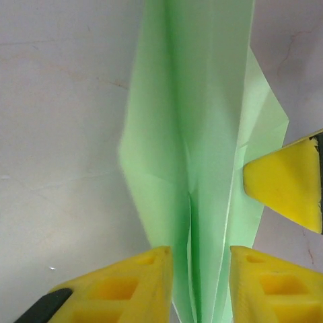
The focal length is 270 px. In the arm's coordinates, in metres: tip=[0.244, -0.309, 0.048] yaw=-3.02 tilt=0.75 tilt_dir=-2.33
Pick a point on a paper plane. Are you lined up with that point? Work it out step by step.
Paper plane: at (196, 135)
Where the gripper would land if it went straight down: (165, 242)
Gap right in the image ~ 0.015 m
Gap up in the image ~ 0.047 m
Image right, in the arm's axes = (cos(yaw), sin(yaw)) = (cos(-3.02), sin(-3.02)) = (-0.993, -0.121)
Image up, in the arm's axes = (-sin(yaw), cos(yaw)) = (0.121, -0.993)
Move = gap right * image right + gap up * image up = 0.015 * (-0.993, -0.121) + 0.047 * (0.121, -0.993) = (-0.009, -0.048) m
New position = tip + move = (0.244, -0.309) + (-0.009, -0.048) = (0.235, -0.357) m
Length of the move = sqrt((-0.009)**2 + (-0.048)**2) = 0.049 m
Lined up (within 0.02 m)? 0.049 >= 0.02, so no
